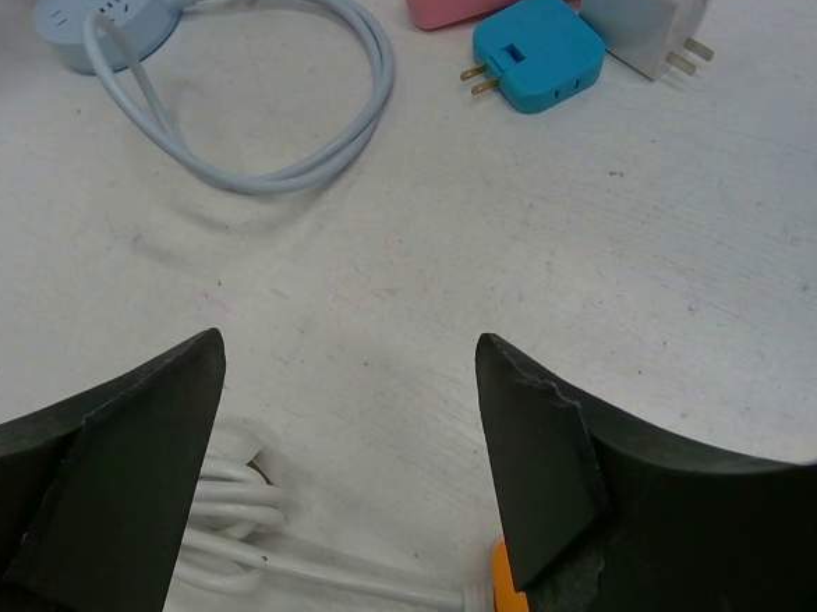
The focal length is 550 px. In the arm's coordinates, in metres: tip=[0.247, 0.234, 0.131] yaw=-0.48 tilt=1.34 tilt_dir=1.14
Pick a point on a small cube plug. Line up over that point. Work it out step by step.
Small cube plug: at (540, 55)
Where the gripper would land: (412, 428)
Error right in the image ≈ 0.080 m
Error up in the image ≈ 0.194 m
Image right, in the arm's axes = (cos(yaw), sin(yaw)) = (cos(-0.48), sin(-0.48)) = (0.887, -0.462)
Image up, in the arm's axes = (-sin(yaw), cos(yaw)) = (0.462, 0.887)
Move = error right × image right + error up × image up = 0.080 × (0.887, -0.462) + 0.194 × (0.462, 0.887) = (0.161, 0.135) m
Goal = tip + move = (0.247, 0.234) + (0.161, 0.135) = (0.408, 0.369) m
Length of the move = √(0.161² + 0.135²) = 0.210 m
Lined up to begin with (within 0.02 m)? 0.210 ≥ 0.02, so no
